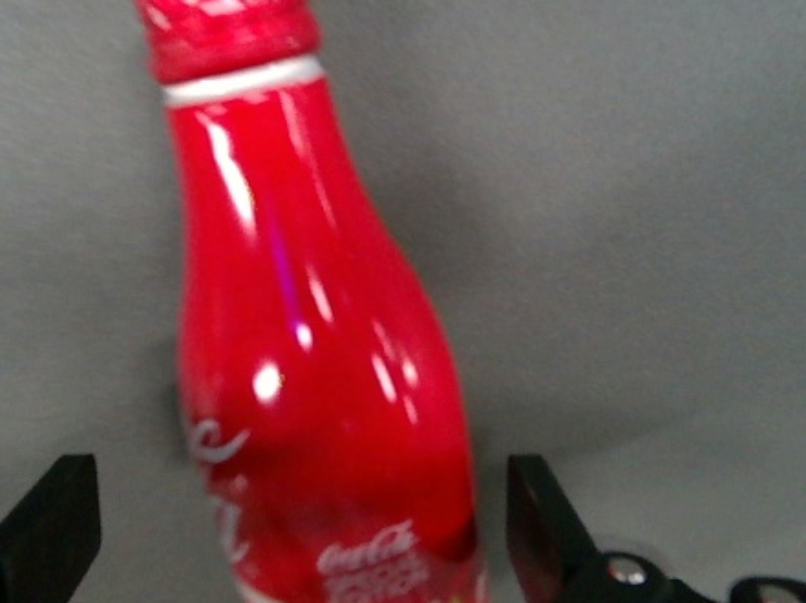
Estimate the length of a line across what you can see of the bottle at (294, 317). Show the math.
Real size ≈ 4.7 cm
Opposite edges: (181, 338), (424, 294)
Apparent size = √((424 - 181)² + (338 - 294)²) = 247 px
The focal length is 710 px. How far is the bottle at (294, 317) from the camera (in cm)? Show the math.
Depth = focal length · real size / apparent size = 710 · 4.7 / 247 = 13.5 cm
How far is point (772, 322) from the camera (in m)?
0.157
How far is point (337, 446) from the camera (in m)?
0.126
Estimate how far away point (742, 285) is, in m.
0.155
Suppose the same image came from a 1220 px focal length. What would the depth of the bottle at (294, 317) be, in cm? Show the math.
Depth = focal length · real size / apparent size = 1220 · 4.7 / 247 = 23.2 cm
